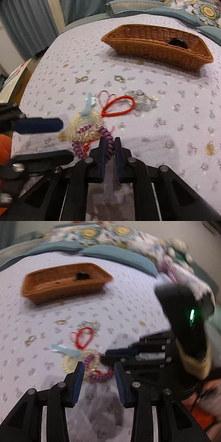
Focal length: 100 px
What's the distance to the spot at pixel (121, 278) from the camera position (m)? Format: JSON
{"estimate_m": 0.521}
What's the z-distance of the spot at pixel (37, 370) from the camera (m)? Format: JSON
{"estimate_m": 0.141}
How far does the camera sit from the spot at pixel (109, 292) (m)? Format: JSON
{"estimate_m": 0.363}
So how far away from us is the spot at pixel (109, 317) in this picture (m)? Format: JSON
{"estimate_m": 0.272}
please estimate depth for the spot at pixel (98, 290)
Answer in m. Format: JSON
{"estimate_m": 0.342}
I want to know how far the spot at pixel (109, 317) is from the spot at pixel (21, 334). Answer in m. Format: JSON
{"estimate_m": 0.224}
